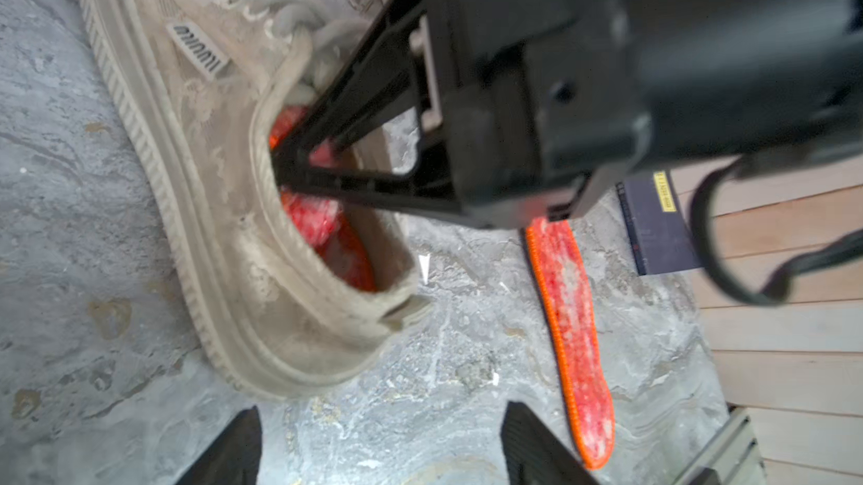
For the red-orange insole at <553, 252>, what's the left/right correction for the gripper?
That's 15.1 centimetres right.
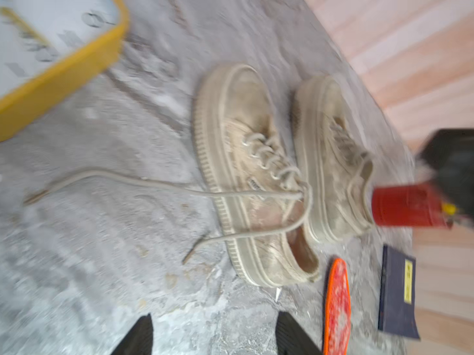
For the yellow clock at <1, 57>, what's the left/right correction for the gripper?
That's 13.8 centimetres left.
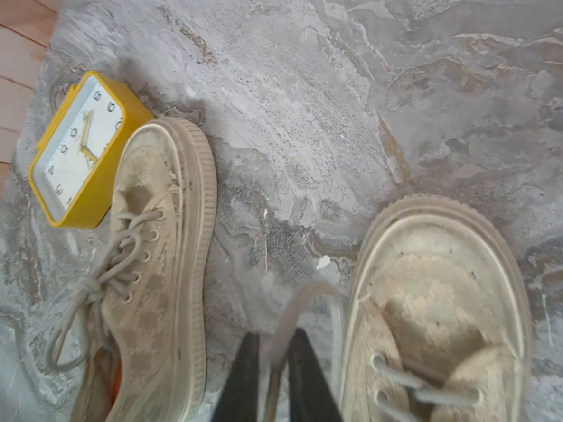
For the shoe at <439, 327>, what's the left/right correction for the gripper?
That's 8.4 centimetres right.
